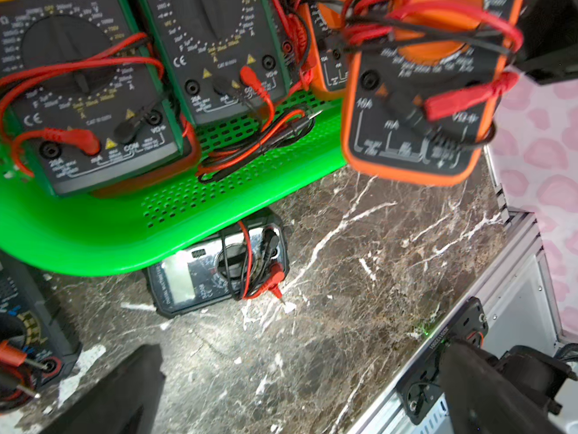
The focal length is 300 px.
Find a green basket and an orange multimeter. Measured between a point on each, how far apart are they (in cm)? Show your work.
Green basket: pixel (79, 235), depth ≈ 16.9 cm
Orange multimeter: pixel (395, 145), depth ≈ 15.9 cm
Gap across the image ≈ 18.4 cm
Depth gap = 16.9 - 15.9 = 1.0 cm
Straight-line distance = √(gap across the image² + depth gap²) = √(18.4² + 1.0²) = 18.4 cm
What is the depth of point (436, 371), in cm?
43.8
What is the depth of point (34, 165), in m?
0.16
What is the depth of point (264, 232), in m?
0.26
